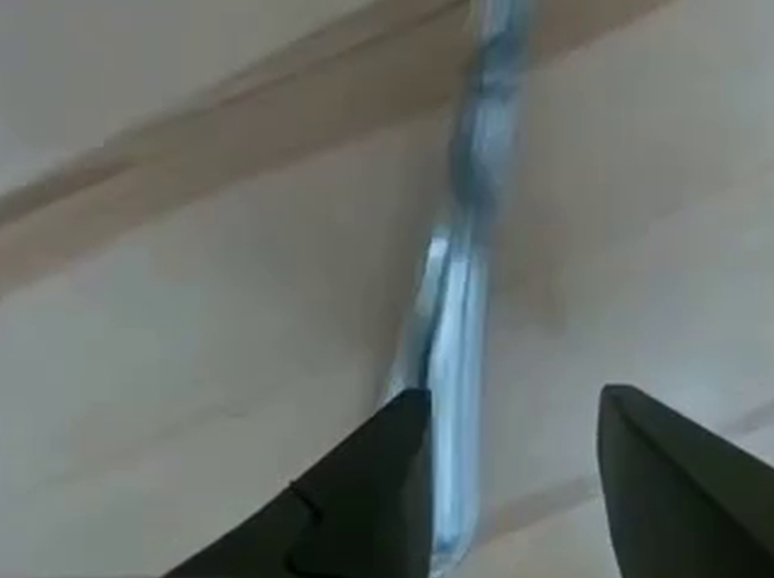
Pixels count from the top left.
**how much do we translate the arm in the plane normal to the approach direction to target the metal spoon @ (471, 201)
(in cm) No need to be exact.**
1cm to the left; 3cm up

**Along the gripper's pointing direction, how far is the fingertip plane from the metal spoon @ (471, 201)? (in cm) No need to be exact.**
about 1cm

